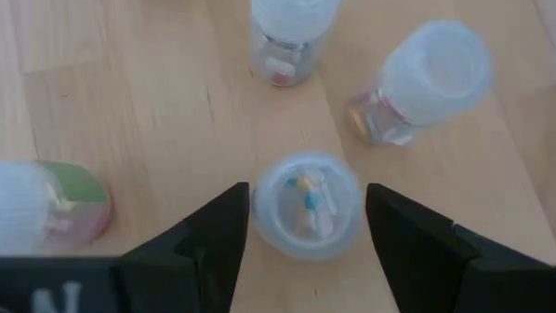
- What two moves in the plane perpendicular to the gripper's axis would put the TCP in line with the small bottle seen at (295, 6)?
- 0.6 cm left; 6.5 cm up
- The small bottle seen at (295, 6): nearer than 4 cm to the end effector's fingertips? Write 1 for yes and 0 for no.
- 0
